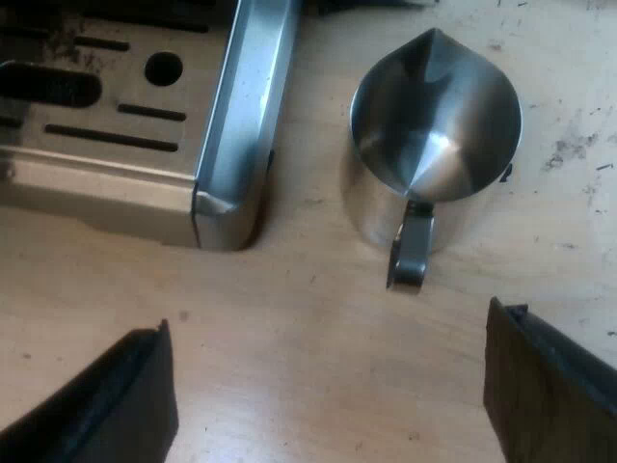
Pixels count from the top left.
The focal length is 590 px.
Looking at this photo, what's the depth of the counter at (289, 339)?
0.317 m
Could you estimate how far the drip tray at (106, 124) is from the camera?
0.289 m
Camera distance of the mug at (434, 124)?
0.290 m
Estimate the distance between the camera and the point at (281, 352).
0.315 m
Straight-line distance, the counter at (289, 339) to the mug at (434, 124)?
0.134 m
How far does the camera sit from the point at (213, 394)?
0.310 m
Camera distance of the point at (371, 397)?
0.308 m
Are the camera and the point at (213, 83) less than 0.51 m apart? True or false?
true
